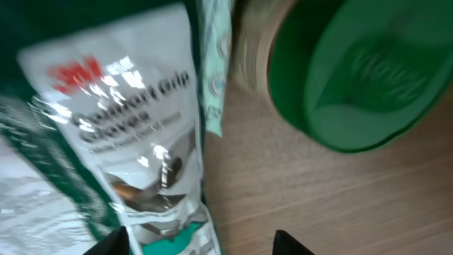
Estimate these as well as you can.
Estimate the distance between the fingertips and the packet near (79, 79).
2.8 in
